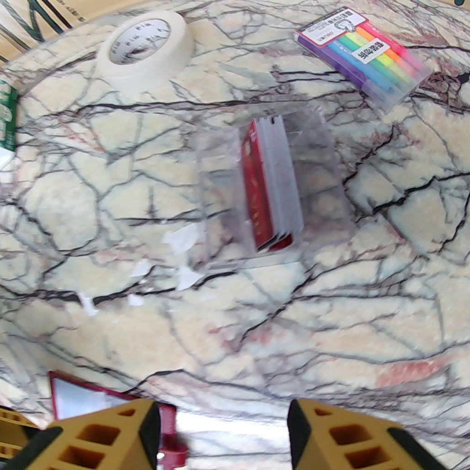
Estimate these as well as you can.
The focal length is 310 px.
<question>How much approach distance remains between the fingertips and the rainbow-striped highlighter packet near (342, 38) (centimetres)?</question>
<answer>27.2 centimetres</answer>
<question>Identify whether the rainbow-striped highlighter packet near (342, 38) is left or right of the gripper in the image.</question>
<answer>Right</answer>
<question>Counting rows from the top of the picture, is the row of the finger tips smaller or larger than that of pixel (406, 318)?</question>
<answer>Larger</answer>
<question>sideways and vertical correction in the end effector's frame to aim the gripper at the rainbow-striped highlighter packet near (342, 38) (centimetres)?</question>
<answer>Right: 12.2 centimetres and up: 15.7 centimetres</answer>
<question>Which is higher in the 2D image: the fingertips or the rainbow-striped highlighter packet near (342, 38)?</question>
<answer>The rainbow-striped highlighter packet near (342, 38)</answer>
